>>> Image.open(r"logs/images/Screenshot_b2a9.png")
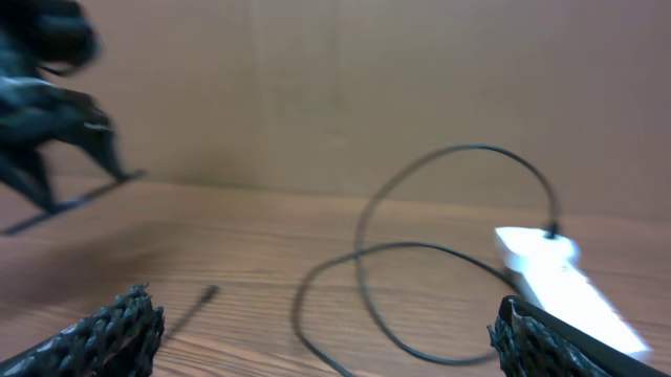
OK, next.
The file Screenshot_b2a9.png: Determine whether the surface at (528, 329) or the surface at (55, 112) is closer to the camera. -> the surface at (528, 329)
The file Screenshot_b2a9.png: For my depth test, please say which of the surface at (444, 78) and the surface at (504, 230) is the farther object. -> the surface at (444, 78)
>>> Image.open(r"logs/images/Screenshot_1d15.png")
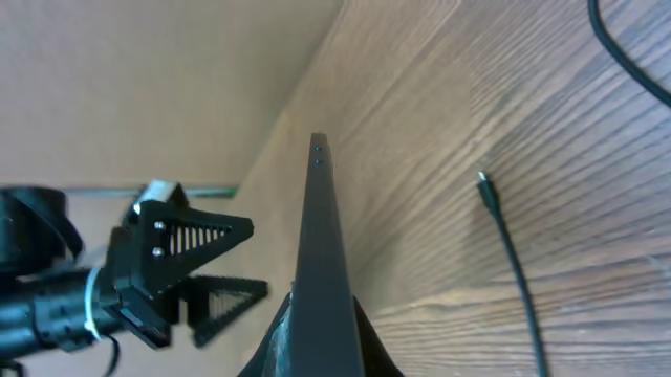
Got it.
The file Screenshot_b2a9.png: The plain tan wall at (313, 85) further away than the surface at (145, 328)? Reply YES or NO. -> YES
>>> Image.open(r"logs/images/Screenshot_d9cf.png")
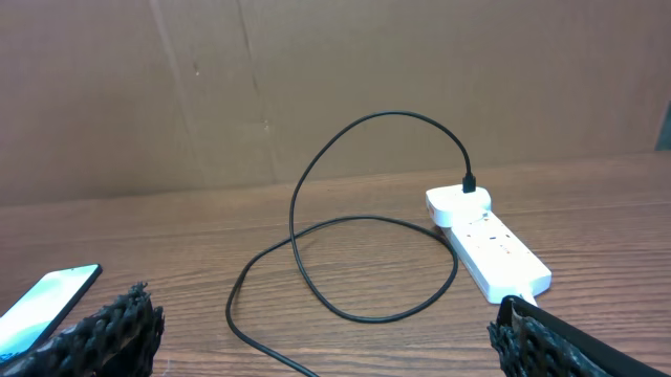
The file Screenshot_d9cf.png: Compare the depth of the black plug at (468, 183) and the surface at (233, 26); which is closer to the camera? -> the black plug at (468, 183)
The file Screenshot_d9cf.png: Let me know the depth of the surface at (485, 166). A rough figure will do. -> 60 centimetres
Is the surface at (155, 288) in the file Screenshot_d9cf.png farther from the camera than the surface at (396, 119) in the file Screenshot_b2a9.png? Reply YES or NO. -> NO
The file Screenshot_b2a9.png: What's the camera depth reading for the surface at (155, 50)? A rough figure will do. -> 67 centimetres
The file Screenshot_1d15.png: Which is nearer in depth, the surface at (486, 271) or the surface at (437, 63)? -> the surface at (486, 271)
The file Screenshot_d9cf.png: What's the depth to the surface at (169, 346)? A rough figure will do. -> 33 centimetres
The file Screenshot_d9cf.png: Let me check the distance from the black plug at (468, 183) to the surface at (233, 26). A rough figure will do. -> 43 centimetres
